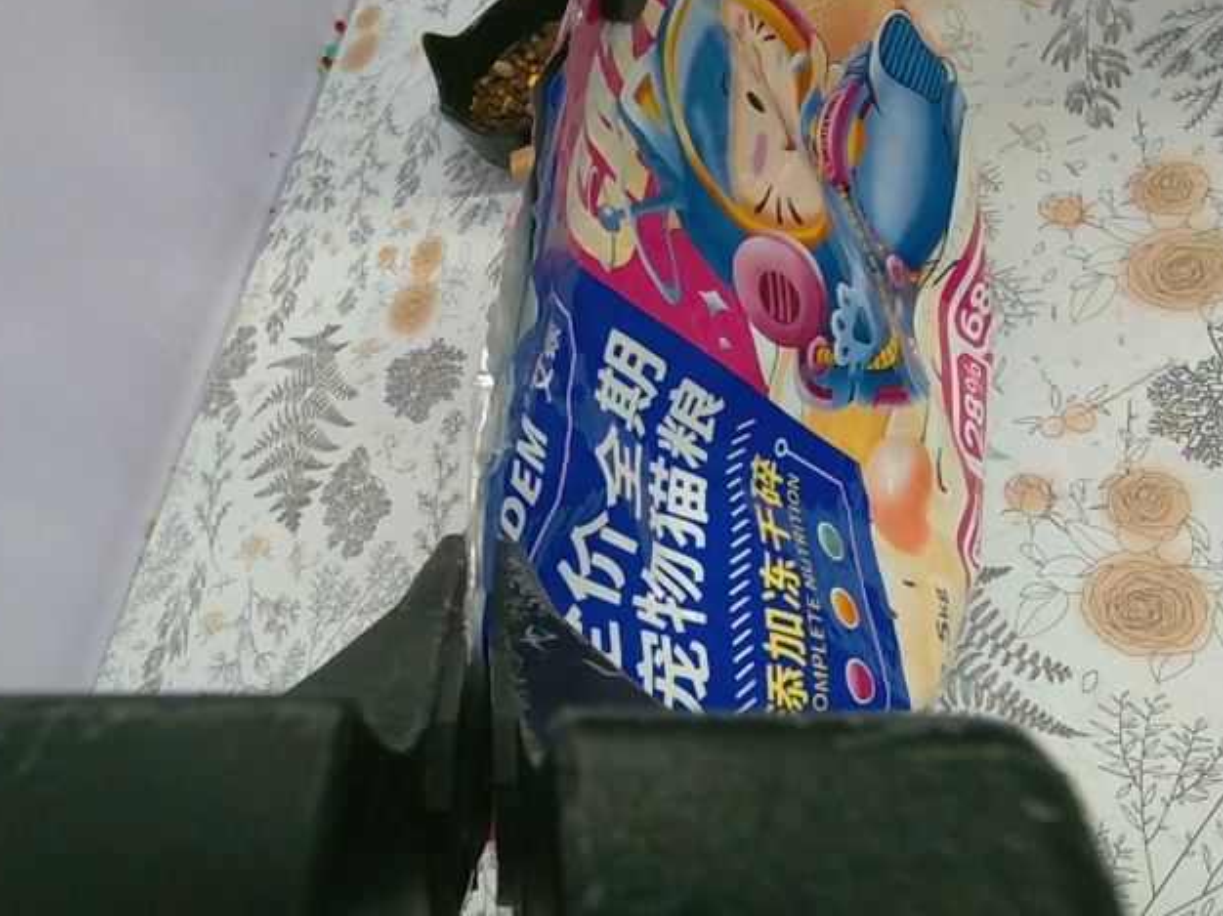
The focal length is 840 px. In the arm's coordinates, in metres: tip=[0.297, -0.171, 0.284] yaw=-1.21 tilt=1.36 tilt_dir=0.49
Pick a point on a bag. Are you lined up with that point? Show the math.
Bag: at (739, 338)
Where the gripper would land if lowered straight down: (808, 735)
Offset right in the image ≈ 0.036 m (as if seen from straight overhead; perspective puts the point's pixel left of the landing spot)
Offset up in the image ≈ 0.074 m
Image right, in the arm's axes = (cos(yaw), sin(yaw)) = (cos(-1.21), sin(-1.21)) = (0.353, -0.936)
Image up, in the arm's axes = (-sin(yaw), cos(yaw)) = (0.936, 0.353)
Move = offset right * image right + offset up * image up = 0.036 * (0.353, -0.936) + 0.074 * (0.936, 0.353) = (0.082, -0.008) m
Goal = tip + move = (0.297, -0.171) + (0.082, -0.008) = (0.379, -0.179) m
Distance to move = sqrt(0.082^2 + (-0.008)^2) = 0.082 m
Lined up (within 0.02 m)? 0.082 >= 0.02, so no
